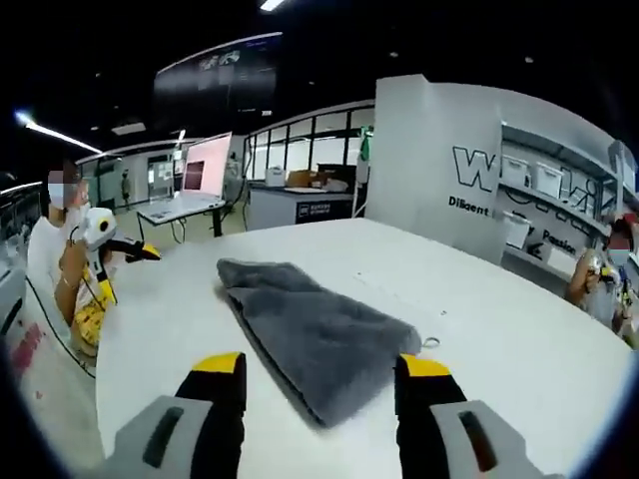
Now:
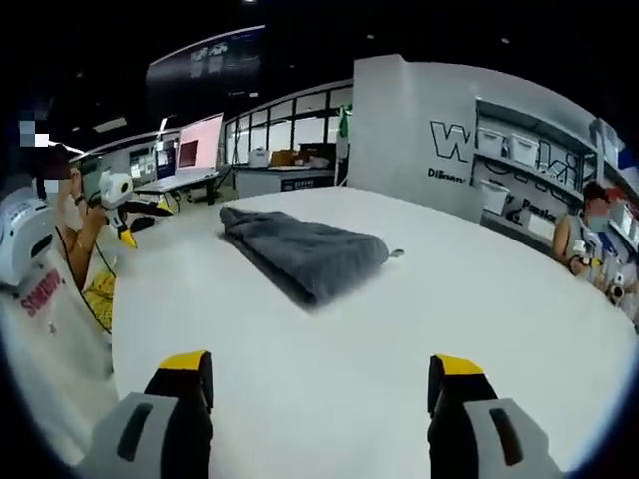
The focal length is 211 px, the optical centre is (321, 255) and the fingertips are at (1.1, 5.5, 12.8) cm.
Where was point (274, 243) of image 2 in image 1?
[279, 333]
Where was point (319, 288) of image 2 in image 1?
[332, 411]
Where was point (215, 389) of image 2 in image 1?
out of view
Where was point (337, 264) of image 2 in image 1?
[356, 382]
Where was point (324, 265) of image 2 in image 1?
[339, 384]
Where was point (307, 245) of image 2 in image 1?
[319, 339]
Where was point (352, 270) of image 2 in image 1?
[375, 385]
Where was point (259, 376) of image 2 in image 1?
out of view
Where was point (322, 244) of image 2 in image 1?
[339, 341]
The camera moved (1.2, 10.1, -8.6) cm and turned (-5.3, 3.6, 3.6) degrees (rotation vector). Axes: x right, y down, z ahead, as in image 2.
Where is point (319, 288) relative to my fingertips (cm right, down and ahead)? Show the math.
In image 1: (332, 411)
Lens distortion: too large to triangulate
Depth by eye ≈ 26.5 cm
Right of the camera ≈ -0.3 cm
Down from the camera ≈ 4.3 cm
Offset = (right, down, depth) - fingertips = (-0.3, 4.3, 26.5) - (1.1, 5.5, 12.8) = (-1.4, -1.2, 13.7) cm
Between the fingers? no
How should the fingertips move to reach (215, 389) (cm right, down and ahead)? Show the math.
In image 1: out of view, so can't triangulate
Depth by eye ≈ 15.1 cm
Right of the camera ≈ -10.1 cm
Down from the camera ≈ 12.8 cm
Offset = (right, down, depth) - fingertips = (-10.1, 12.8, 15.1) - (1.1, 5.5, 12.8) = (-11.2, 7.3, 2.3) cm
Between the fingers? no
